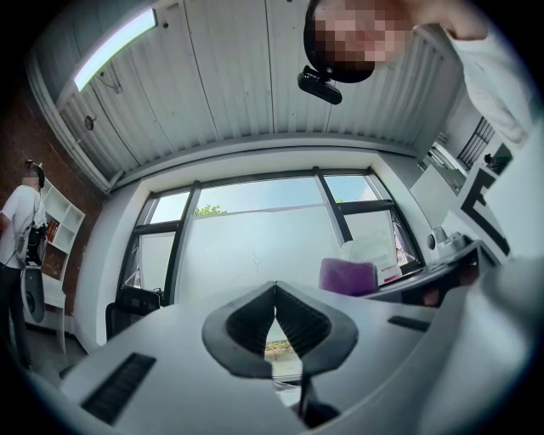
The surface at [235, 137] closer than 3 meters to the lens?
Answer: yes
Can you tell how far the surface at [228, 191] is from the camera? Tell me briefly.
Answer: The depth is 1.60 meters.
From this vantage point, how far off is the surface at [387, 203]? Tell me briefly.
Answer: About 1.29 meters.
What's the range from the camera to the surface at [304, 116]? Tell me briefly.
Answer: Approximately 1.30 meters.
I need the actual distance from the surface at [196, 211] to the surface at [304, 116], not the on-screen one. Tell me briefly.
Answer: Just about 1.77 meters.
